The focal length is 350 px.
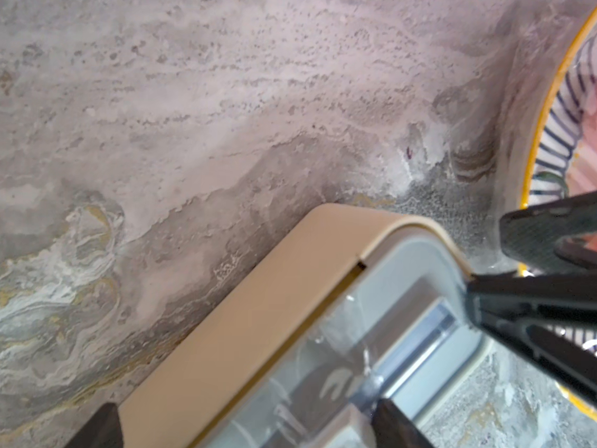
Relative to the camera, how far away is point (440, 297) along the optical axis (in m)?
0.11

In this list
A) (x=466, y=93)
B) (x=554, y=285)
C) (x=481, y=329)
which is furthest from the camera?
(x=466, y=93)

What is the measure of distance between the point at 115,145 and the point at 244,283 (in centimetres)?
7.2

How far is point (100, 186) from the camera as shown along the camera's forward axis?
0.416ft

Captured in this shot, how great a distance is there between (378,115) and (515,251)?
0.238 ft

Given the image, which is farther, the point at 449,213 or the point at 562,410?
the point at 562,410

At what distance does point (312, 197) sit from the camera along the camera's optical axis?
15.8 centimetres

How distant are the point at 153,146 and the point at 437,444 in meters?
0.20

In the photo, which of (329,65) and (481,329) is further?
(329,65)

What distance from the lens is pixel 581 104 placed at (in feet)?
0.62

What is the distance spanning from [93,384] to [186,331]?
4.2 cm

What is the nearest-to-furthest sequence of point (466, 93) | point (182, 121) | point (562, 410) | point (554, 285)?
point (554, 285) → point (182, 121) → point (466, 93) → point (562, 410)

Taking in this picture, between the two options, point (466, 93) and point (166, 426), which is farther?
point (466, 93)

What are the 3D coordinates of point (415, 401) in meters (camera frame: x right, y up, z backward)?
(0.032, -0.048, -0.110)

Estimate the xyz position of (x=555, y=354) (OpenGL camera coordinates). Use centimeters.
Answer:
(6.3, -3.0, -10.0)

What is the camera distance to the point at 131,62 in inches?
4.93

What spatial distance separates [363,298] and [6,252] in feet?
0.42

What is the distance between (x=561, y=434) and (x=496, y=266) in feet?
0.36

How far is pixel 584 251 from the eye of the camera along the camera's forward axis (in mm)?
121

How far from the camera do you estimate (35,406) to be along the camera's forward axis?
129mm

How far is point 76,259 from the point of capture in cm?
12.7

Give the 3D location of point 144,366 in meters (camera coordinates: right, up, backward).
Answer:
(-0.065, -0.056, -0.142)

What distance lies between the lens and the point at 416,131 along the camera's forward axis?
0.17 metres
